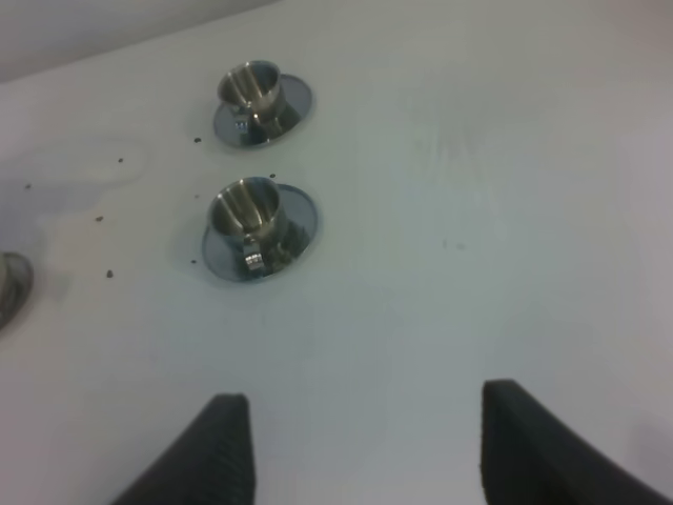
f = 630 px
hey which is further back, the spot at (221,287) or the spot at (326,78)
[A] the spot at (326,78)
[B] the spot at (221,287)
A
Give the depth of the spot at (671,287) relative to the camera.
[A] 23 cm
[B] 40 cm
B
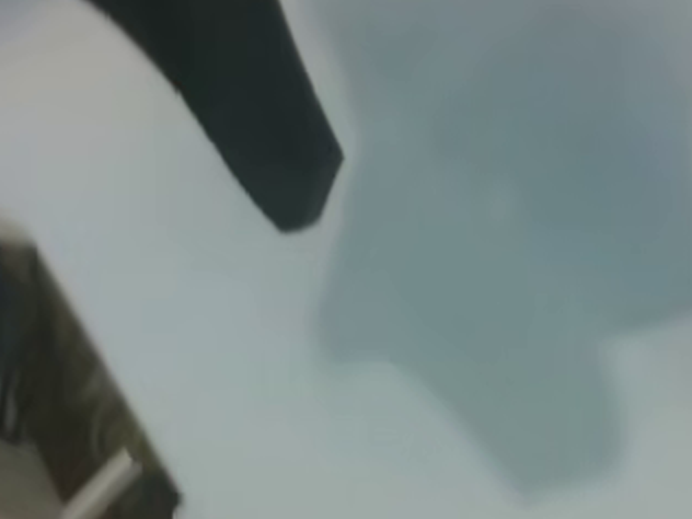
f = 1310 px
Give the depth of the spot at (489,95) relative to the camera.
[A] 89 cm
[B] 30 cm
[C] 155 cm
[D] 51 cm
B
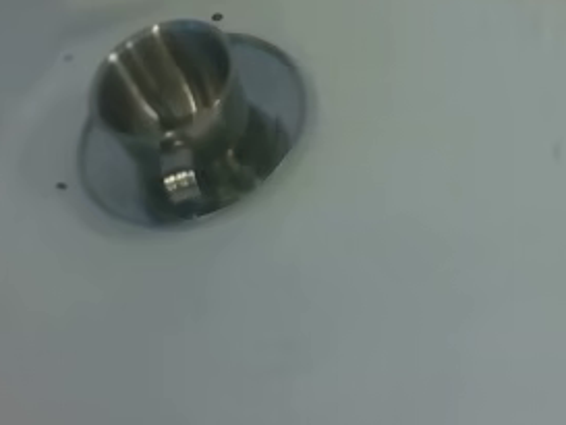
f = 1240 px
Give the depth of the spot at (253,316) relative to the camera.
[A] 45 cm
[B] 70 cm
A
